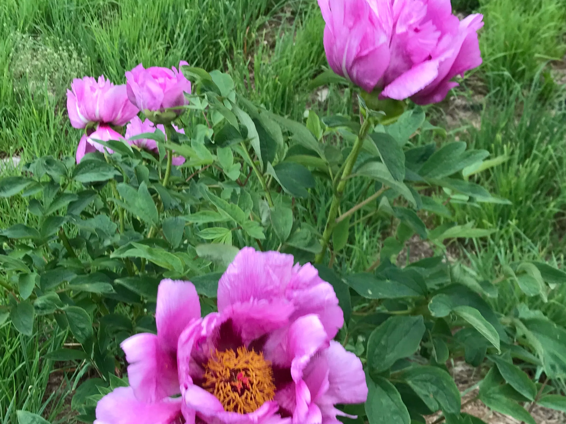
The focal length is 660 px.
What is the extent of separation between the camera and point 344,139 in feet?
4.76

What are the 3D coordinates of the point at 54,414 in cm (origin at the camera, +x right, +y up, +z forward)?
(-44, -39, 124)

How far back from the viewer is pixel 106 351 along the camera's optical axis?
0.99 m

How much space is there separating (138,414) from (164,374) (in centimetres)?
4

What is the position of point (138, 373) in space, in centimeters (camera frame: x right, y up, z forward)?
(-12, -13, 53)

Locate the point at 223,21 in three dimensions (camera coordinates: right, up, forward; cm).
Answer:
(-20, 64, 223)

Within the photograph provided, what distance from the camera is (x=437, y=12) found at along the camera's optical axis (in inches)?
27.2

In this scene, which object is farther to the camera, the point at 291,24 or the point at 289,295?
the point at 291,24

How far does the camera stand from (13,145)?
1817 mm

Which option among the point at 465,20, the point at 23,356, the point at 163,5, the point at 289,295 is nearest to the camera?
the point at 289,295

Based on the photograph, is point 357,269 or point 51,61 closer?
point 357,269

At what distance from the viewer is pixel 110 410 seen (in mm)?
525

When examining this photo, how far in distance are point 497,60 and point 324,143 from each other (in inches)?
61.4

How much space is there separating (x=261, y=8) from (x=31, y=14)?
2.60 ft

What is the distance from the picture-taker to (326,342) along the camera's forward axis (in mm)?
542

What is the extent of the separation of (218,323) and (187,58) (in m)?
1.68

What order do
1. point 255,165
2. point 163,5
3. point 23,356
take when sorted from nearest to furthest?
1. point 255,165
2. point 23,356
3. point 163,5

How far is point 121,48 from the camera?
206 centimetres

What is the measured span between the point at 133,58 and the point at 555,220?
1.32 metres

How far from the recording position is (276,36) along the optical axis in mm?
2249

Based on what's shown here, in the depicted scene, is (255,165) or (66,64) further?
(66,64)

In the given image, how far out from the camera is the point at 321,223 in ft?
5.09

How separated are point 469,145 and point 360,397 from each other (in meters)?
1.48
